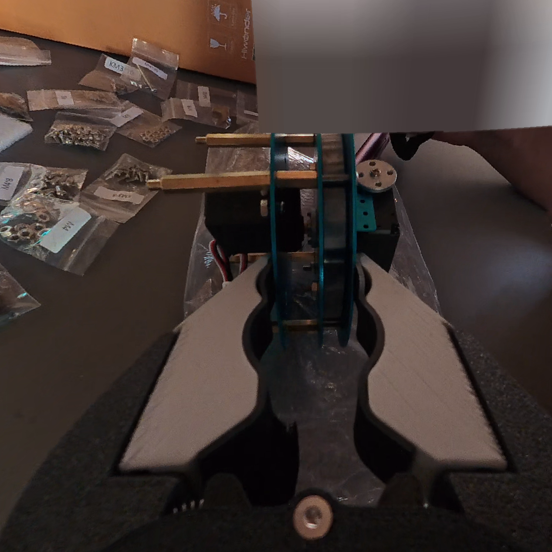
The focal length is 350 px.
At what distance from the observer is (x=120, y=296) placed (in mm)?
207

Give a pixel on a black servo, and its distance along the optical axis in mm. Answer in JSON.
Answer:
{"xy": [244, 225], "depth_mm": 139}

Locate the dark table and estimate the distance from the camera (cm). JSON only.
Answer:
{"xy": [89, 360], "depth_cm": 18.2}

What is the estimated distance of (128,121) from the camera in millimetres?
307

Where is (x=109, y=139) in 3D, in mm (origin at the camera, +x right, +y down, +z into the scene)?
(-123, -102, 290)

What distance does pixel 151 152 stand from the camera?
0.951ft

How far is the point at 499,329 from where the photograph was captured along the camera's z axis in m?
0.240

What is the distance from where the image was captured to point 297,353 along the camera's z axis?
0.656ft

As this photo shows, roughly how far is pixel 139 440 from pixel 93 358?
0.131m

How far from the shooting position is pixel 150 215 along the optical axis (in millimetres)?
247

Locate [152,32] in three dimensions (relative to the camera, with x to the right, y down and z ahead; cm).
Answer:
(-11.1, -22.5, 35.3)

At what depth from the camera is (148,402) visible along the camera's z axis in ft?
0.249

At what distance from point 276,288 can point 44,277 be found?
0.146 meters

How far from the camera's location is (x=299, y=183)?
0.129m

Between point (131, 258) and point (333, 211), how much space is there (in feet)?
0.469

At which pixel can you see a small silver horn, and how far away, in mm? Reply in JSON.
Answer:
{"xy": [376, 176], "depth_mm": 156}

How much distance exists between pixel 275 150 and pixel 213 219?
0.116 feet
